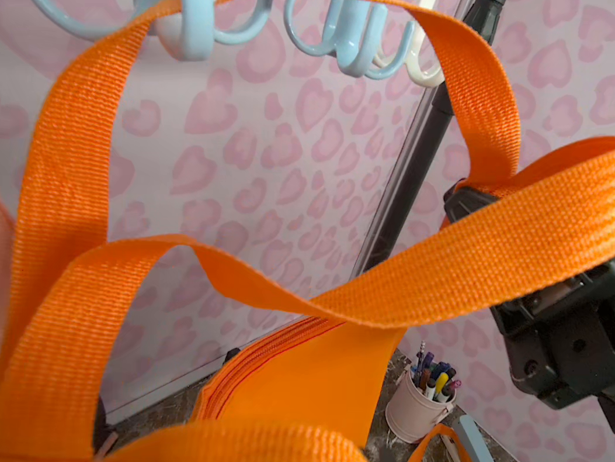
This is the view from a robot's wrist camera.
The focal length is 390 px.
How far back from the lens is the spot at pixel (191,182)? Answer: roughly 52.9 cm
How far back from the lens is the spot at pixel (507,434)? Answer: roughly 77.9 cm
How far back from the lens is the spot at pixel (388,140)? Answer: roughly 77.5 cm
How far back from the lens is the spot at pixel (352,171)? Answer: roughly 75.0 cm
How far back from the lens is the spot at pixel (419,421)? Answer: roughly 66.2 cm
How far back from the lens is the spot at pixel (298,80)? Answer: roughly 55.3 cm
